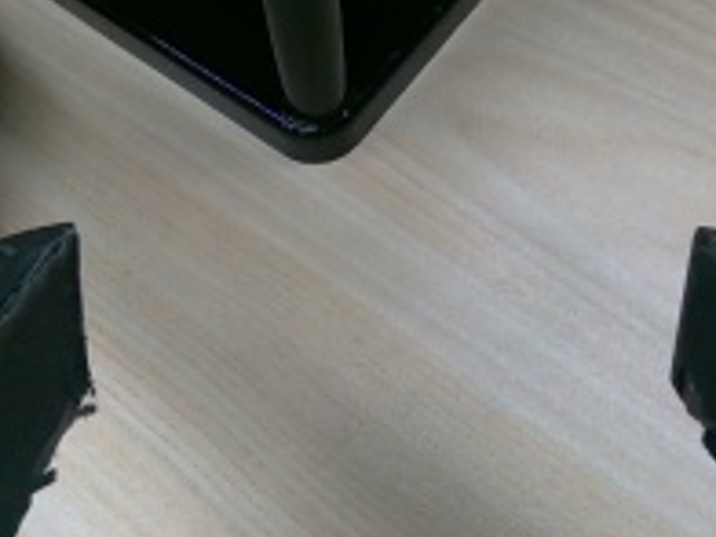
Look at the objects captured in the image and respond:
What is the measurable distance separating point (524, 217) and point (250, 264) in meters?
0.065

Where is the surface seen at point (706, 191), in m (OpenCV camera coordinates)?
(0.080, -0.018, 0.188)

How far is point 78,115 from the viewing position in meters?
0.201

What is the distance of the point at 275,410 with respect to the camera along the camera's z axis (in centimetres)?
17.2

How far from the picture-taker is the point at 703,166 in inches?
7.49

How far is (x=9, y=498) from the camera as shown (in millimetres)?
75

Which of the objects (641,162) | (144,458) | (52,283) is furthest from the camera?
(641,162)

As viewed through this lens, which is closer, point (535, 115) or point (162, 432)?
point (162, 432)

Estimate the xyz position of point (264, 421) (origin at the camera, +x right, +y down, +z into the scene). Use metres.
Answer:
(-0.020, 0.033, 0.171)

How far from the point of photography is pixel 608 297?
0.587 ft

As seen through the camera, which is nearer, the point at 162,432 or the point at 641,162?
the point at 162,432

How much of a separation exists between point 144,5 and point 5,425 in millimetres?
153

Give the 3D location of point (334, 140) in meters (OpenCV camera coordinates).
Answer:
(-0.006, -0.030, 0.187)

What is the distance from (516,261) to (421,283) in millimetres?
22

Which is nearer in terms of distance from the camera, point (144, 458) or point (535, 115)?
point (144, 458)

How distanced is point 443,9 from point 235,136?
6.1cm

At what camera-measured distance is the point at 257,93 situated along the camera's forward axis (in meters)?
0.188

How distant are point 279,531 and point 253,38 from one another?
0.115 meters

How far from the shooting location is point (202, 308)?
0.593ft

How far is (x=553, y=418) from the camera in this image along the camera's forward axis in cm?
17.0

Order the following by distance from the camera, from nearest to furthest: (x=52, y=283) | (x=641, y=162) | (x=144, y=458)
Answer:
(x=52, y=283) < (x=144, y=458) < (x=641, y=162)

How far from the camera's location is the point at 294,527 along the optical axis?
0.535ft

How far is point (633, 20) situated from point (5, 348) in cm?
18.3
